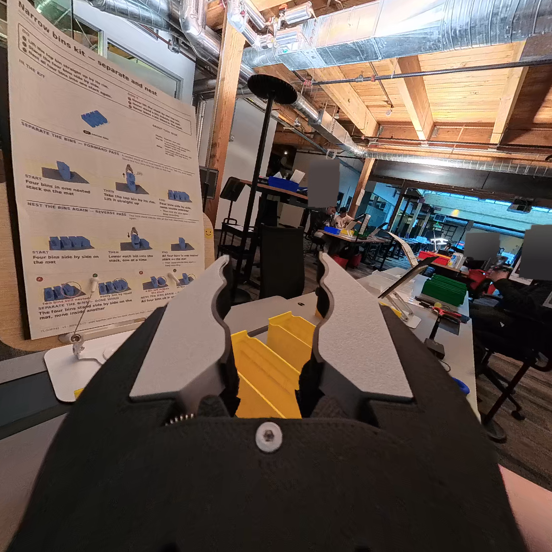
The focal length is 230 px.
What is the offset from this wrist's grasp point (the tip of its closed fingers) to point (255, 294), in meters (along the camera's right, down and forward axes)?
(-0.240, 0.238, 2.597)

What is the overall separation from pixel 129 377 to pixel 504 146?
6619 mm

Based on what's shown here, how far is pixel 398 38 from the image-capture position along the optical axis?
1.95 metres

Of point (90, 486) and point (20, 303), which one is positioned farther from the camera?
point (20, 303)

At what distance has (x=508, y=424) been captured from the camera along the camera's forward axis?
1.71m

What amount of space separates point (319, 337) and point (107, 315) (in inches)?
16.57

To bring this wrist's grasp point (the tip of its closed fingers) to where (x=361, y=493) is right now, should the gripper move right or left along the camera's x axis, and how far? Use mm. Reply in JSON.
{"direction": "right", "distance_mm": 16}

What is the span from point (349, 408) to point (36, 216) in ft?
1.46

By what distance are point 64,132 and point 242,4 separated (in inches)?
122.86

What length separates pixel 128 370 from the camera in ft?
0.23

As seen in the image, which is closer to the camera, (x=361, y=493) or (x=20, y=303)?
(x=361, y=493)

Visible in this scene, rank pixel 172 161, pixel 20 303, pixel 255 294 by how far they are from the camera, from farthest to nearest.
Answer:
pixel 255 294, pixel 172 161, pixel 20 303

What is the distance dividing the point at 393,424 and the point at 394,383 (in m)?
0.01

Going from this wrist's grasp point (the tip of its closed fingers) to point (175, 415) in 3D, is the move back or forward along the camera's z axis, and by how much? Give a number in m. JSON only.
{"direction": "back", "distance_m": 0.090}

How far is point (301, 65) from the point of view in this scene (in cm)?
269.2

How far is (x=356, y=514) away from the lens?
0.04 meters

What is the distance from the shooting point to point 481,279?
11.883 feet

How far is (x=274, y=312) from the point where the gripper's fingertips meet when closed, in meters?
0.76

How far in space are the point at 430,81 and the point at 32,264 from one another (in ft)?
17.67

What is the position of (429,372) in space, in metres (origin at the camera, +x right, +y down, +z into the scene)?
(0.044, 0.028, 0.067)

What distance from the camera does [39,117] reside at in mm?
314

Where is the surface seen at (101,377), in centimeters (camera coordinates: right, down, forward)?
(-5.0, 2.9, 6.6)

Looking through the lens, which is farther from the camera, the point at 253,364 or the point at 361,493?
the point at 253,364

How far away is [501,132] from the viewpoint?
3.90 m

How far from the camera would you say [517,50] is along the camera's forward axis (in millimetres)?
2303

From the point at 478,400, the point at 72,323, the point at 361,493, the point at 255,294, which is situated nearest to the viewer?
the point at 361,493

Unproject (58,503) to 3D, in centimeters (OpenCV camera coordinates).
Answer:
(-4.2, 4.4, 4.5)
